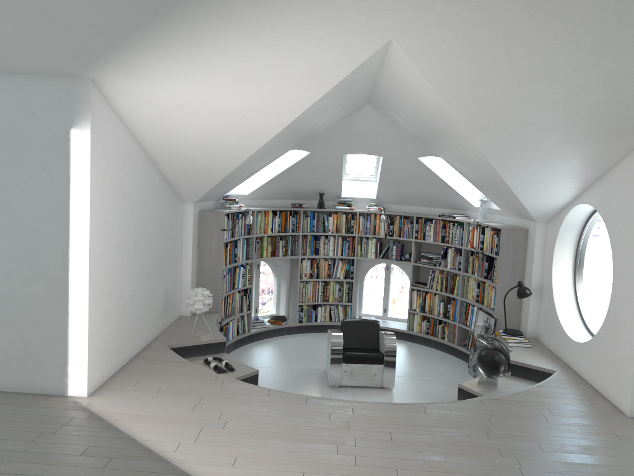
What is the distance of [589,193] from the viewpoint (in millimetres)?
5710

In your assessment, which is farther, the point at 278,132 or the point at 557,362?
the point at 557,362

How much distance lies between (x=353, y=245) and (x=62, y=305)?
5329 mm

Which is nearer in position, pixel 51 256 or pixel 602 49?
pixel 602 49

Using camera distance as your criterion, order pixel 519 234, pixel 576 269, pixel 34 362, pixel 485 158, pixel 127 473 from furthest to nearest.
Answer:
pixel 519 234 > pixel 576 269 > pixel 485 158 > pixel 34 362 > pixel 127 473

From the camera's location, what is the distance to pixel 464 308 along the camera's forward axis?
8122 millimetres

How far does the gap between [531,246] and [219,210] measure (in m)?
4.15

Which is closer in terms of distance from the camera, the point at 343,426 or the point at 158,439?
the point at 158,439

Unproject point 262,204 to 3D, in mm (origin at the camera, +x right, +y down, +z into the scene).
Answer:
(-872, -275, 8733)

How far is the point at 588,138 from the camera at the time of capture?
4736 mm

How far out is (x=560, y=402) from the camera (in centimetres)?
496

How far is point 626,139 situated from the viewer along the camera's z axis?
4715 millimetres

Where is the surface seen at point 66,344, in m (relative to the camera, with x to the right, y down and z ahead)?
(-2.07, 1.01, 4.54)

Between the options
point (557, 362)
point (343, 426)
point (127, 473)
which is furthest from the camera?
point (557, 362)

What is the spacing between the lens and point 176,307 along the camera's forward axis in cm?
696

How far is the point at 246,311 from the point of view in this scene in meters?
8.26

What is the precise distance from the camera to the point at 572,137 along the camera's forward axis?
15.6 ft

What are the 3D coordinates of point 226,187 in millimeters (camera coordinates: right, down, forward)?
(-1212, -457, 7383)

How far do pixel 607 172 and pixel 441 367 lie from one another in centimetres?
363

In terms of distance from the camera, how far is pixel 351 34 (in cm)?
362

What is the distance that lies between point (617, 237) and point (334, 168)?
4236 millimetres

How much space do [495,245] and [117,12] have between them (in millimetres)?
5624

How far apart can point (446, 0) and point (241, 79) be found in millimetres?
1669
